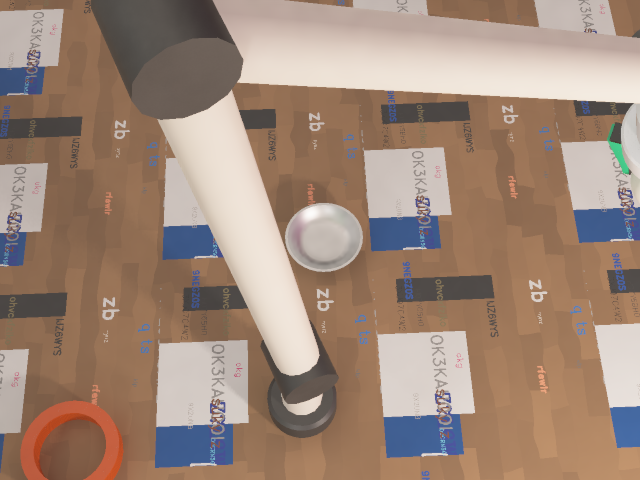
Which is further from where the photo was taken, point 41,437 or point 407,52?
point 41,437

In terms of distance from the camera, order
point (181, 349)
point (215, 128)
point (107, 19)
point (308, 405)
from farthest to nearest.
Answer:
point (181, 349) > point (308, 405) > point (215, 128) > point (107, 19)

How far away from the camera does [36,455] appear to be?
3.387 feet

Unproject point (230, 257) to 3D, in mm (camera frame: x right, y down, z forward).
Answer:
(-62, 12, 675)

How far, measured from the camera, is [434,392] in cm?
107.4

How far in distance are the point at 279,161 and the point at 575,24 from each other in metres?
0.448

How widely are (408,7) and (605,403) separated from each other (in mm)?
590

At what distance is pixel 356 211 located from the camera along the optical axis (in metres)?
1.180

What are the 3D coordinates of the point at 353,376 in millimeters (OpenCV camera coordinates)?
(37, 152, 1083)

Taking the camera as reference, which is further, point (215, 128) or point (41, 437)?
point (41, 437)

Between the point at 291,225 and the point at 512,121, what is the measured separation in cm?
32.0

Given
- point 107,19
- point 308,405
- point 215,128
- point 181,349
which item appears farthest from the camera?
point 181,349

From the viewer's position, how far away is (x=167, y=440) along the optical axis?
105.1 cm

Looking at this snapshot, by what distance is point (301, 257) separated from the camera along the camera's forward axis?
1.141 meters

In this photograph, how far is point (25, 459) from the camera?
1019 mm

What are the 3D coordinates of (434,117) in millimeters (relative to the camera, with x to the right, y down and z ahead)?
(146, -156, 1242)

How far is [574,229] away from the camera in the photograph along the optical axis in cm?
116.6

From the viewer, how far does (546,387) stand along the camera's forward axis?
1.075 metres

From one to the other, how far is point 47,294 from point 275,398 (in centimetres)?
30.5

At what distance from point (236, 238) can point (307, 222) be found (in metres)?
0.527

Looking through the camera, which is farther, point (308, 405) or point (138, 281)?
point (138, 281)

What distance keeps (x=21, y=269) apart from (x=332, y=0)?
0.548 m

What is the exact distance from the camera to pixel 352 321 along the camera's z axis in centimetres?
111.3
